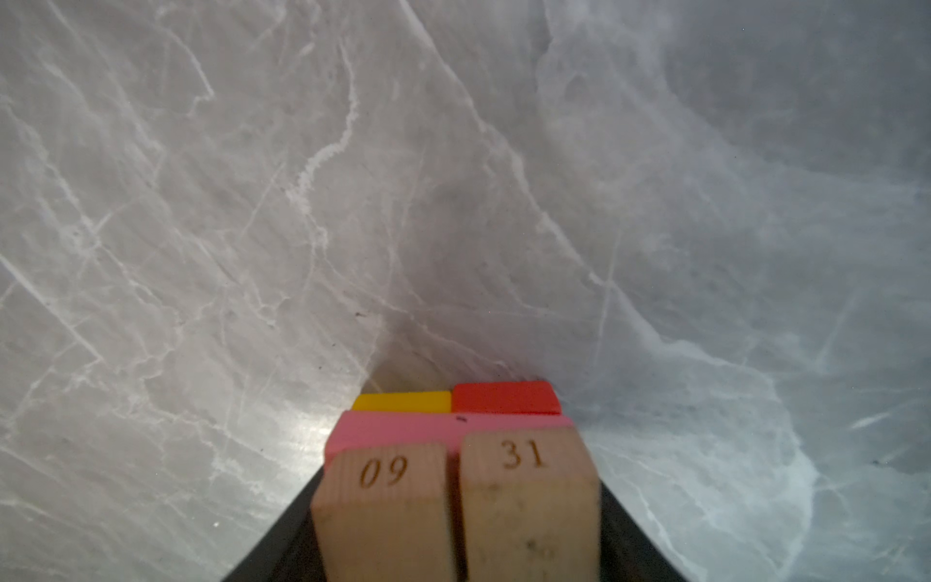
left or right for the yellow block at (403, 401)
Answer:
left
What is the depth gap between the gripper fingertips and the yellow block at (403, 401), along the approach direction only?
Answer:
0.3 inches
